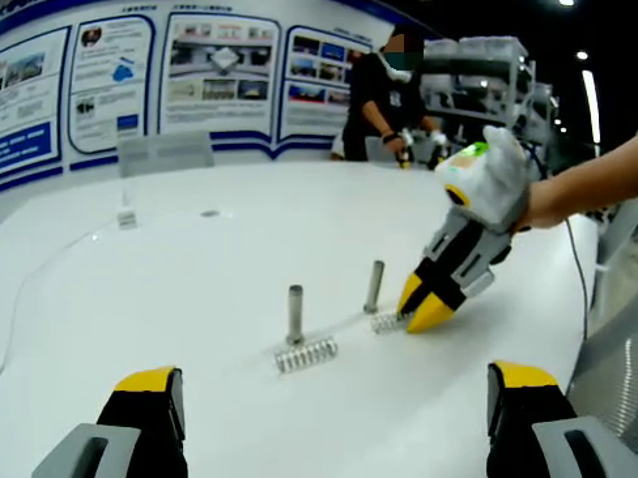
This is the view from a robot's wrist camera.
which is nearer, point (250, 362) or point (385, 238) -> point (250, 362)
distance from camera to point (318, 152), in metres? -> around 2.573 m
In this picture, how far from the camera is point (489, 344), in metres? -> around 0.233 m
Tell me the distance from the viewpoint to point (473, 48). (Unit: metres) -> around 1.772 m
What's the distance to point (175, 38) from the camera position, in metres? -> around 1.472 m
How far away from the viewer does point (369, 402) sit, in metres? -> around 0.180 m
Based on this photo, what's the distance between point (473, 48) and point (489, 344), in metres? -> around 2.682 m
